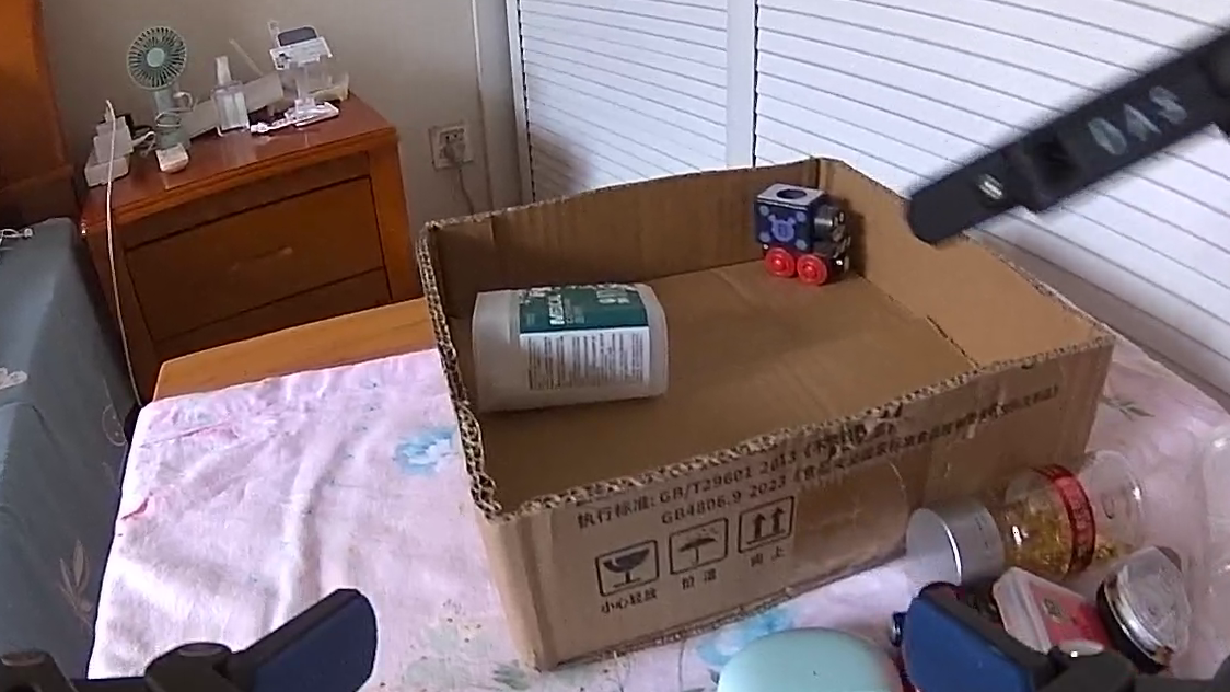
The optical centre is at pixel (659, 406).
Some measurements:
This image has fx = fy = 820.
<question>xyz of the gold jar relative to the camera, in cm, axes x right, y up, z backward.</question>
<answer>(15.0, -4.2, -26.8)</answer>
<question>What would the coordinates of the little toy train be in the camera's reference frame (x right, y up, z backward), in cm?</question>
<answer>(9.4, 9.7, -45.2)</answer>
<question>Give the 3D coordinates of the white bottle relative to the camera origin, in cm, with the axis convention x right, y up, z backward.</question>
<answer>(-2.9, 2.5, -34.3)</answer>
